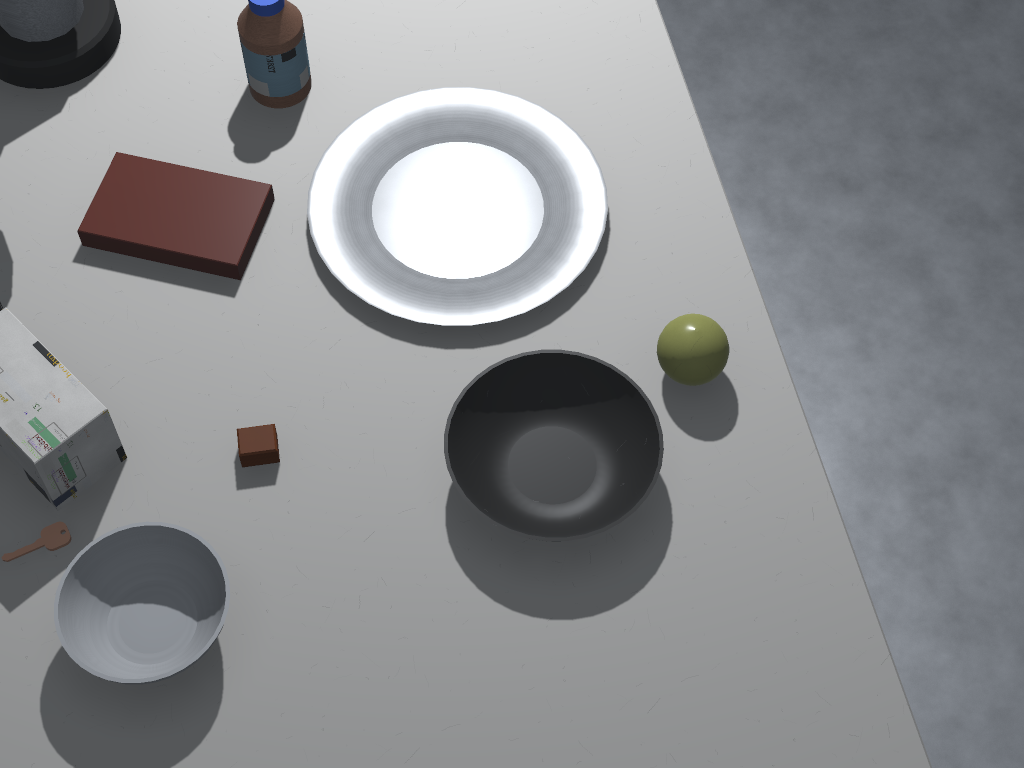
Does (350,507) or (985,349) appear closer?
(350,507)

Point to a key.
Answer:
[47, 540]

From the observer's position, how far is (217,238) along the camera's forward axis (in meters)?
1.332

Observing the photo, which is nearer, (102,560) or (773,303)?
(102,560)

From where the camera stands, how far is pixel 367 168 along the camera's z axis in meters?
1.388

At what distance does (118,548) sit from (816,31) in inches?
59.31

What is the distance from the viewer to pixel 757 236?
7.032 ft

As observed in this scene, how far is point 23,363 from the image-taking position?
1.204 m

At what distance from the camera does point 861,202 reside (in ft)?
7.133

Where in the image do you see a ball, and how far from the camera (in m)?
(693,349), 1.242 m

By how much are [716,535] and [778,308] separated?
91.1 centimetres

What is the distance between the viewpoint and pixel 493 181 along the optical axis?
138.8 centimetres

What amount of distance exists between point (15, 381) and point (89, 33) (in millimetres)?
389

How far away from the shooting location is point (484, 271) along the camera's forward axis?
52.69 inches

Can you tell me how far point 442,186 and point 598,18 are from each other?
0.245 meters

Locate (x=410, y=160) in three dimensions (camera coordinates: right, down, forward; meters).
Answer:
(-0.088, -0.194, 1.399)

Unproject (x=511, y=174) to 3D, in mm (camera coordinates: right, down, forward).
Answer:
(0, -181, 1392)

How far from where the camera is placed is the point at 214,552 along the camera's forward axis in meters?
1.159
